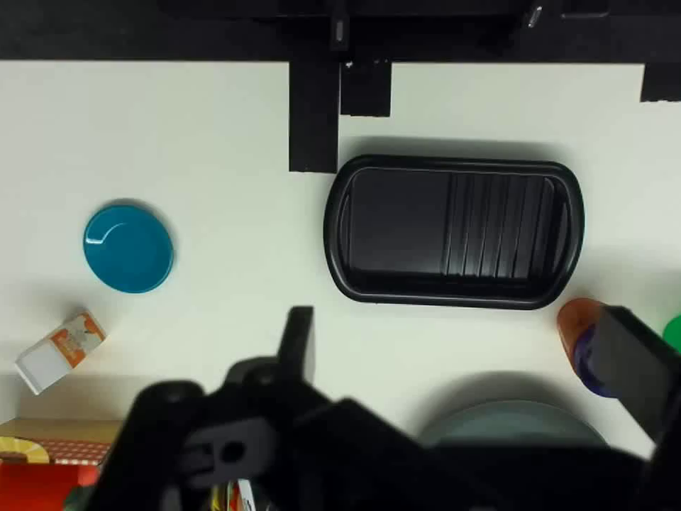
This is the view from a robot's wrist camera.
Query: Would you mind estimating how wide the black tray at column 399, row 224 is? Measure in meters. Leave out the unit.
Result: 0.152
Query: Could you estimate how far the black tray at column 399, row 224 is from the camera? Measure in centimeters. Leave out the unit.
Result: 54.6
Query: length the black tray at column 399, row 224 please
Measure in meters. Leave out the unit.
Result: 0.256
